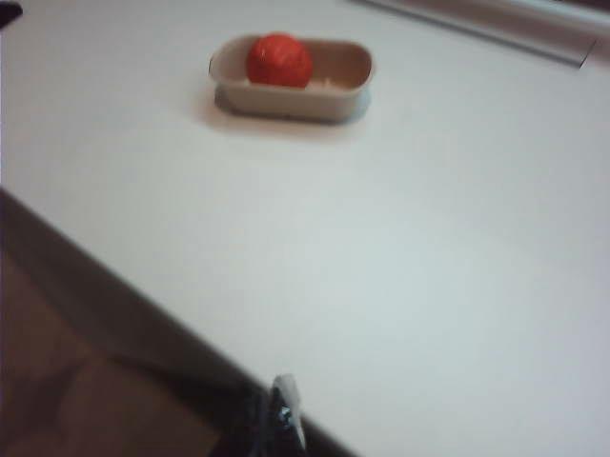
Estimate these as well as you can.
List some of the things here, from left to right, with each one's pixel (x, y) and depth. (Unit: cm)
- red ball: [279, 59]; 48.1 cm
- beige plastic container: [342, 70]; 54.6 cm

